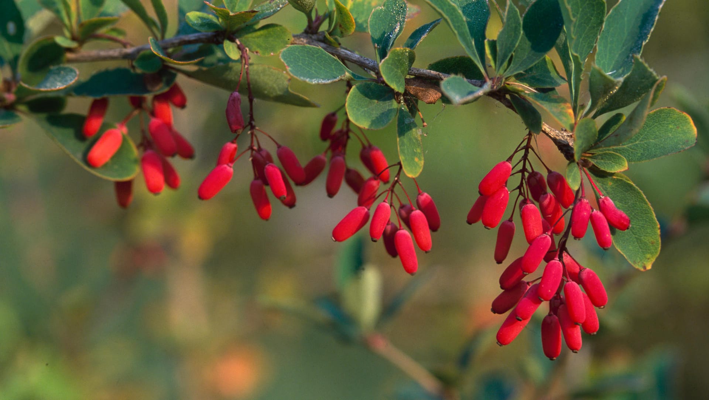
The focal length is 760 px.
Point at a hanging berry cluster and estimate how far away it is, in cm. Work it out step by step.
Pixel: (546, 250)
Endpoints: (527, 135), (557, 356)
Apparent size = √((557 - 527)² + (356 - 135)²) = 223 px
Actual size ≈ 4.5 cm
Depth = focal length × actual size / apparent size = 760 × 4.5 / 223 = 15.3 cm
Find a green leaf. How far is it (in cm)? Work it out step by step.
Pixel: (259, 82)
Endpoints: (181, 71), (316, 105)
Apparent size = √((316 - 181)² + (105 - 71)²) = 139 px
Actual size ≈ 3.1 cm
Depth = focal length × actual size / apparent size = 760 × 3.1 / 139 = 16.9 cm
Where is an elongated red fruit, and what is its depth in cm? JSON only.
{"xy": [406, 251], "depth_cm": 16.2}
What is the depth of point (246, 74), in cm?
16.6
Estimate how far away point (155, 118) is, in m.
0.186
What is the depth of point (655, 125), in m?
0.150
